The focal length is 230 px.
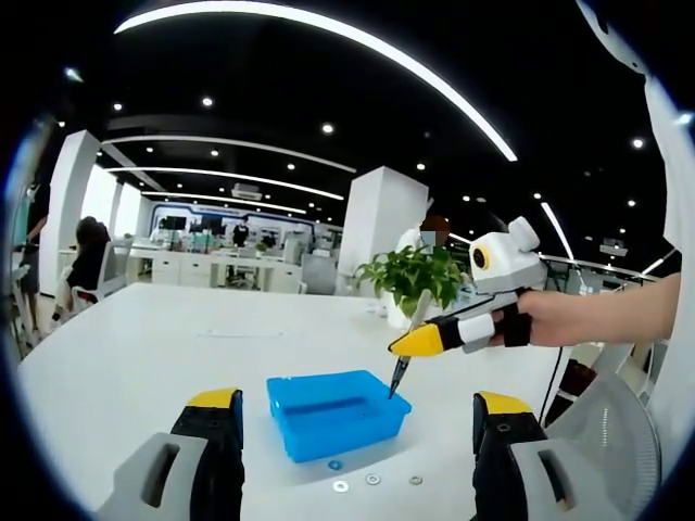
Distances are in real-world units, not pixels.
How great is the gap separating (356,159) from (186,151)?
3100mm

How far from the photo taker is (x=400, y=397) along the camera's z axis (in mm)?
293

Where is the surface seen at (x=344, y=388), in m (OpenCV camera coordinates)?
(-0.026, 0.169, 0.343)

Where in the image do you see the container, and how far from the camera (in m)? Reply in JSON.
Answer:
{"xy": [338, 417], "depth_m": 0.298}

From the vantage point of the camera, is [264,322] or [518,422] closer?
[518,422]

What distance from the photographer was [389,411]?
30.0 centimetres

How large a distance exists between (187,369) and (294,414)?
0.737ft

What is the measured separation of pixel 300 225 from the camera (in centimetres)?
482.5

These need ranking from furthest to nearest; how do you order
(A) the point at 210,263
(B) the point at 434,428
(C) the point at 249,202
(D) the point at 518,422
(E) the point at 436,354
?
1. (C) the point at 249,202
2. (A) the point at 210,263
3. (B) the point at 434,428
4. (E) the point at 436,354
5. (D) the point at 518,422

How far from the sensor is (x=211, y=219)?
4222 millimetres

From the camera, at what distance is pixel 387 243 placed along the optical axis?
311.9 cm

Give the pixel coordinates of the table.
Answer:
[142,359]

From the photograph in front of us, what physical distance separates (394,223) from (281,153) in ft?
7.200

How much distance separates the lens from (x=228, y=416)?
0.069 metres

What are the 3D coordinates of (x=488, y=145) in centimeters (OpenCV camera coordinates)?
(157.5, -170.7, 213.3)

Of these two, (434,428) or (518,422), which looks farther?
(434,428)

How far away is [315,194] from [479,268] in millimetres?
5091

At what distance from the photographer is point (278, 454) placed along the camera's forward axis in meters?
0.203

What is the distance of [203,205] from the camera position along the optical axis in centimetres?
419.8
